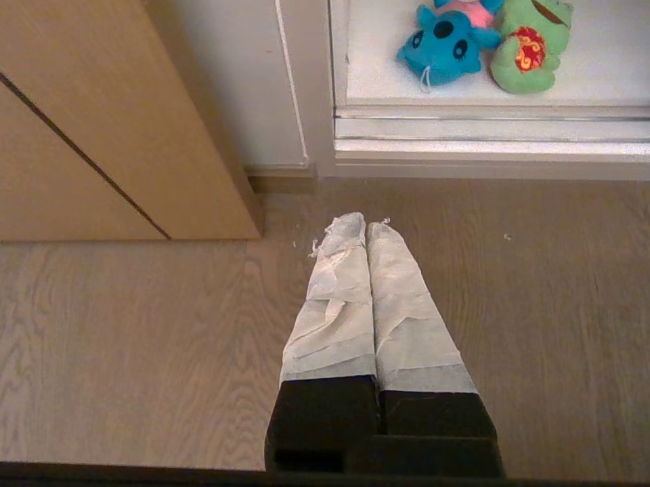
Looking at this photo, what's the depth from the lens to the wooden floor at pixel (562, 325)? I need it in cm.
~72.1 centimetres.
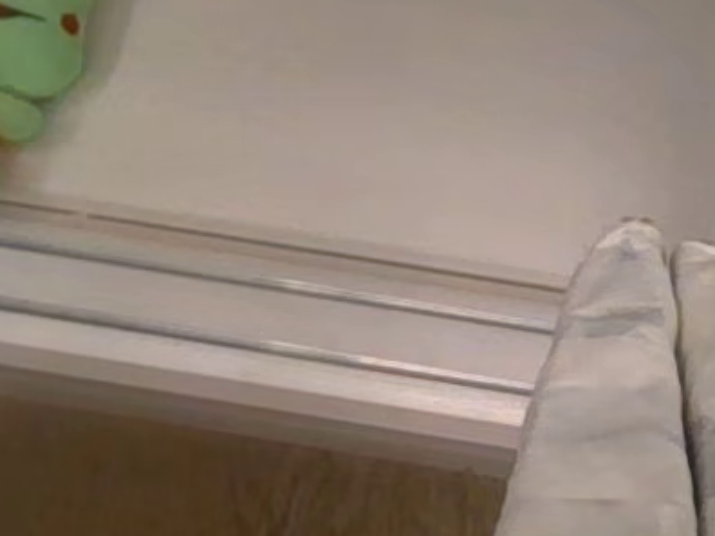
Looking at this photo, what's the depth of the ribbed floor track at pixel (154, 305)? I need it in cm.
~77.3 centimetres.
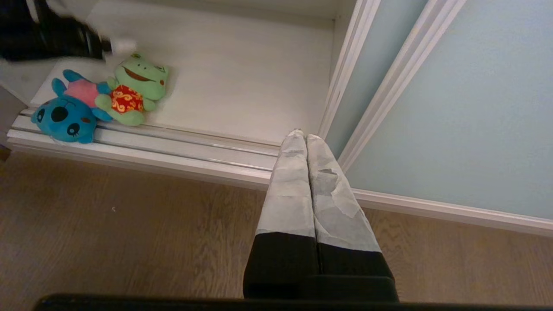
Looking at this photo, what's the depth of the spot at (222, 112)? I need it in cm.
~78.1 centimetres.
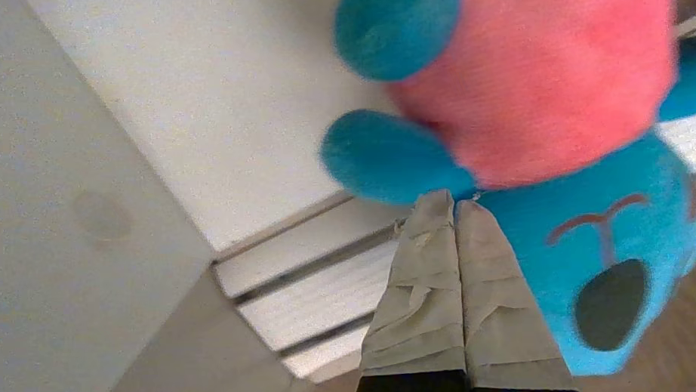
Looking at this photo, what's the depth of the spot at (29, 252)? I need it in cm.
~17.7 centimetres.
